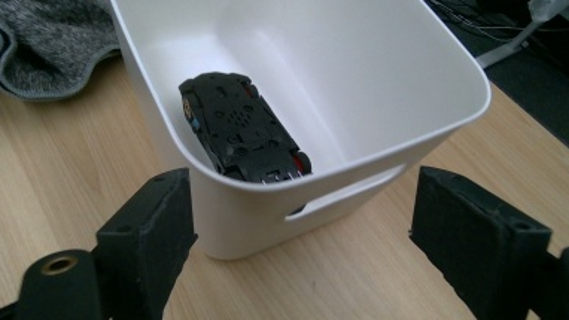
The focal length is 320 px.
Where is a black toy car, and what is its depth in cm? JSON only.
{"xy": [245, 130], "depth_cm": 25.2}
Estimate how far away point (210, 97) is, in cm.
26.9
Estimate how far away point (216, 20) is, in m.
0.361
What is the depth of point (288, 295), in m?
0.248
